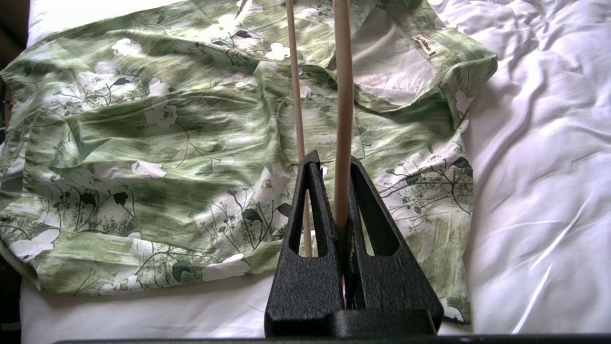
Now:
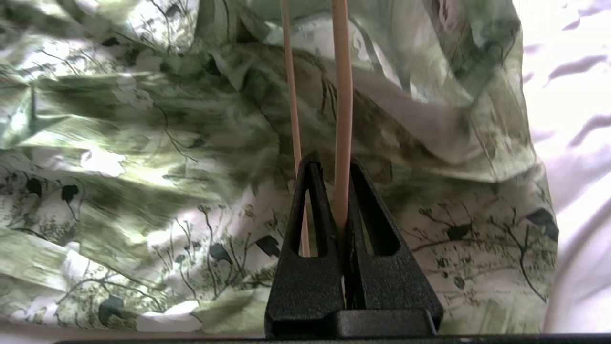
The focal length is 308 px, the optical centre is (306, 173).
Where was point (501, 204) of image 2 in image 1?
[437, 158]
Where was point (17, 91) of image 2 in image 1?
[56, 127]
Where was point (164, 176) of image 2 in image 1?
[196, 173]
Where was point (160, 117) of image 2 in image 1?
[181, 132]
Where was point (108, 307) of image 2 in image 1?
[179, 266]
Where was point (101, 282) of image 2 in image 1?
[167, 253]
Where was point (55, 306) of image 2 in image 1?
[134, 276]
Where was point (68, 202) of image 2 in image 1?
[122, 205]
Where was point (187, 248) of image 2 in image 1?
[226, 221]
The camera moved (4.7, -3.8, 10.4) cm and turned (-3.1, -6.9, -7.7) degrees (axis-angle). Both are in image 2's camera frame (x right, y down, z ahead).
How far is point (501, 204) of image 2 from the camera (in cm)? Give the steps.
Match in image 1: (437, 158)
Lens distortion: small
Corrected for the turn = (437, 158) rotated by (3.1, 6.9, 7.7) degrees = (486, 161)
Shift in y = 161 - 204 = -43 px
Pixels from centre = 161 - 173 = -12 px
Depth = (focal length × move down - pixels from centre × move ahead) / shift = (308 × (-3.8) - (-12) × 10.4) / (-43) = (-1170.4 - (-124.8)) / (-43) = -1045.6 / (-43) = 24.3 cm
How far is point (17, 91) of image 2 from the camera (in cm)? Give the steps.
Match in image 1: (56, 127)
Lens distortion: small
Corrected for the turn = (56, 127) rotated by (3.1, 6.9, 7.7) degrees = (118, 86)
Shift in x = 118 - 17 = 101 px
Pixels from centre = 118 - 306 = -188 px
Depth = (focal length × move right - pixels from centre × move ahead) / shift = (308 × 4.7 - (-188) × 10.4) / 101 = (1447.6 - (-1955.2)) / 101 = 3402.8 / 101 = 33.7 cm
